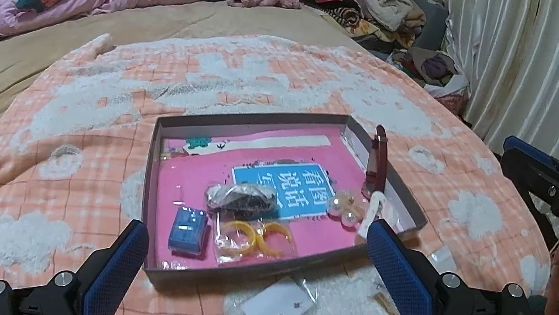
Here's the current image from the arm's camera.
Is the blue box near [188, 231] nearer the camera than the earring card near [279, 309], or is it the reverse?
the earring card
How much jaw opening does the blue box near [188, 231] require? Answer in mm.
33 millimeters
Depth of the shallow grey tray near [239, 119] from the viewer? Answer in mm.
389 millimeters
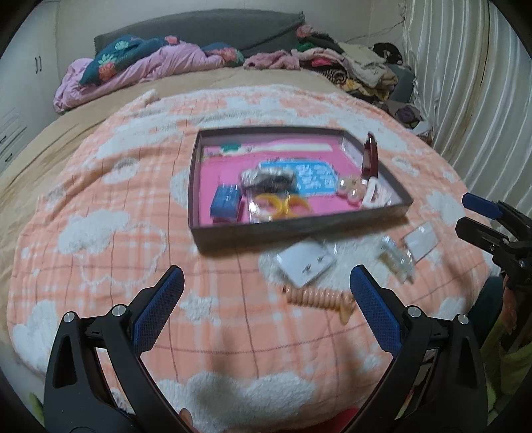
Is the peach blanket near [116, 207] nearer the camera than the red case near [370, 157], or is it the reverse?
the peach blanket
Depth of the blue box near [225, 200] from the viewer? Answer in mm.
228 millimeters
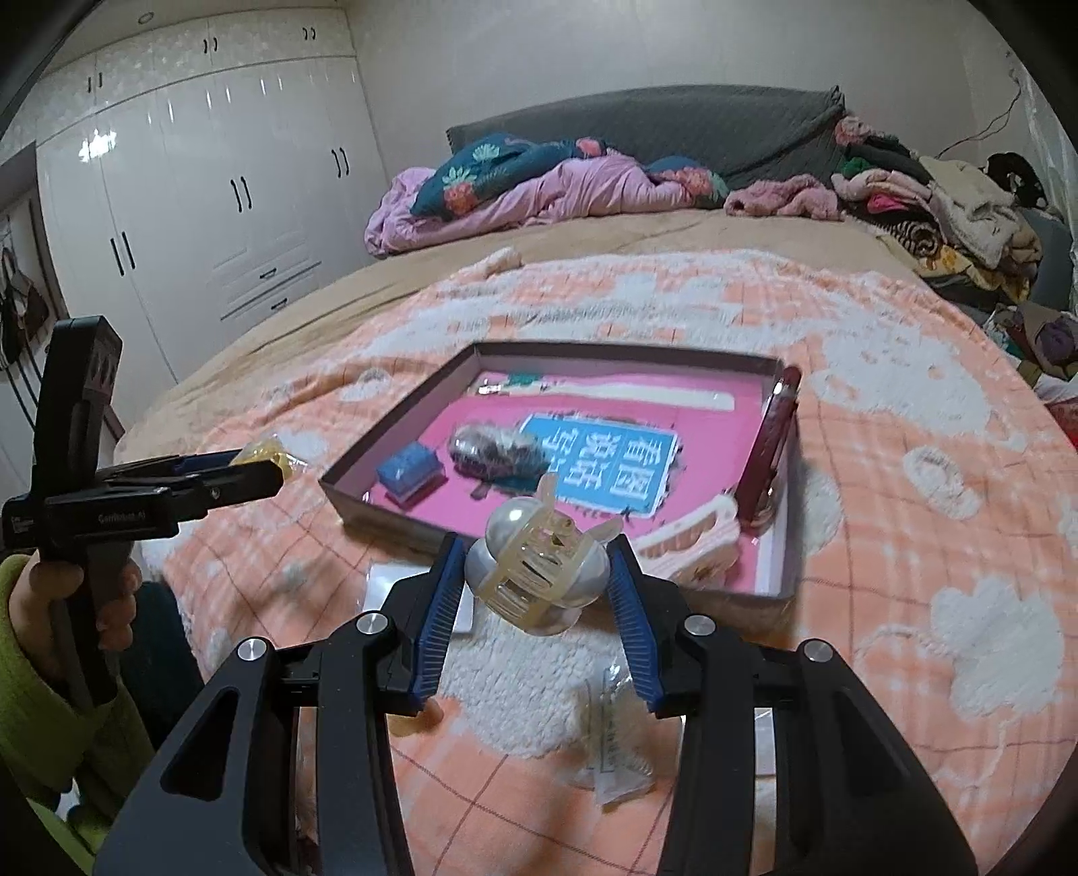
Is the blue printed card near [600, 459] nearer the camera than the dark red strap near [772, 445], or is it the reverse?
the dark red strap
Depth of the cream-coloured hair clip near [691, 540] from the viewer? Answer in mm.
192 millimeters
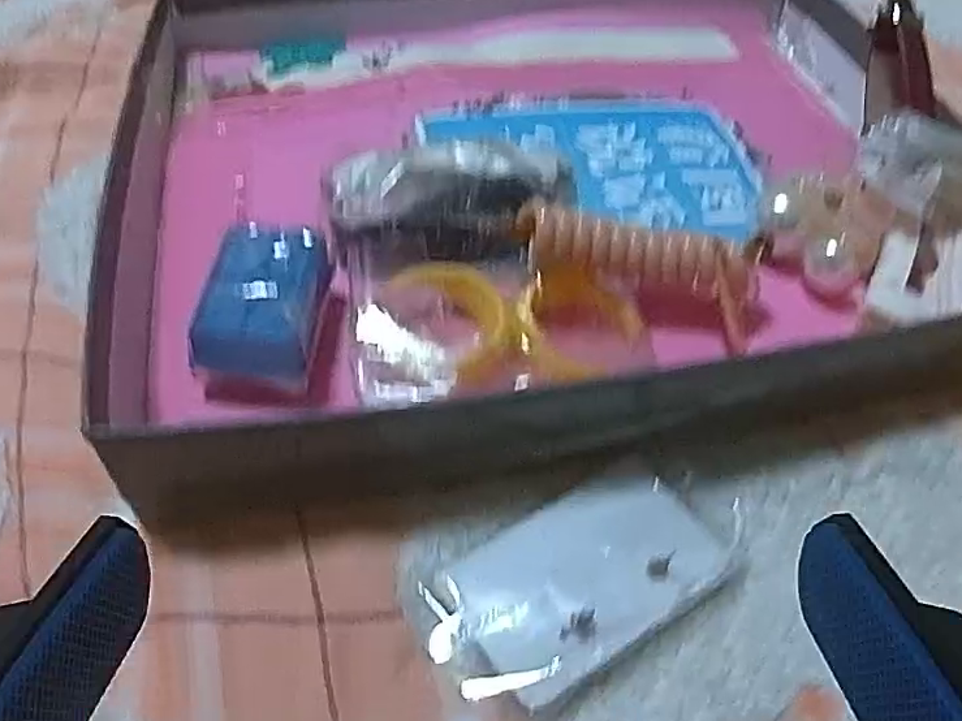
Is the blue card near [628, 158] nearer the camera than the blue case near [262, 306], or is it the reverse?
the blue case
